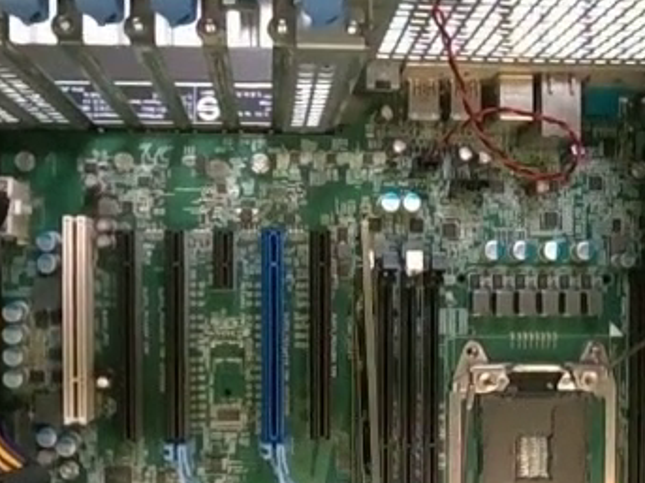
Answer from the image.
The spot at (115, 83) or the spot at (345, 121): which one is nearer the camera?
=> The spot at (115, 83)
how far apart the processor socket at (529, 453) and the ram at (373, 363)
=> About 83 millimeters
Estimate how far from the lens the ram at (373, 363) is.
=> About 319 millimeters
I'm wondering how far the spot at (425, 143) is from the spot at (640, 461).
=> About 174 millimeters
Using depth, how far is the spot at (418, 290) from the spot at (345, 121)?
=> About 81 millimeters
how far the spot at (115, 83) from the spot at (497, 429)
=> About 214 millimeters
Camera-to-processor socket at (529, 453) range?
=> About 326 millimeters
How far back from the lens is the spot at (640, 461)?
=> About 329 millimeters
